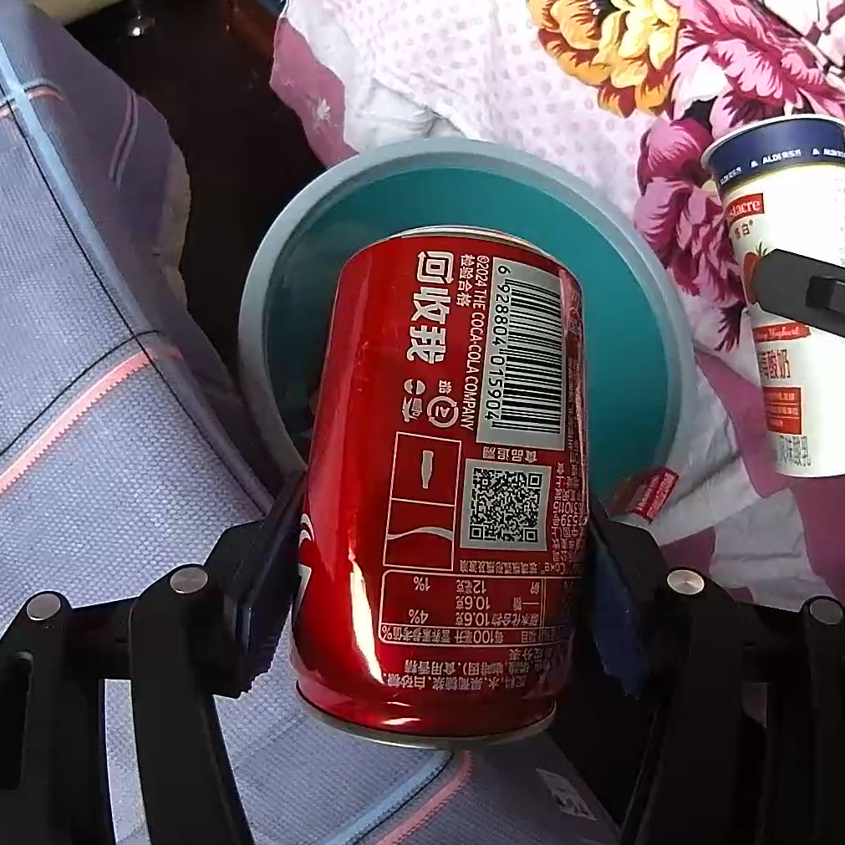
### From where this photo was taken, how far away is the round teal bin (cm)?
28.5

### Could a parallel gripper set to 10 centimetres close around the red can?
yes

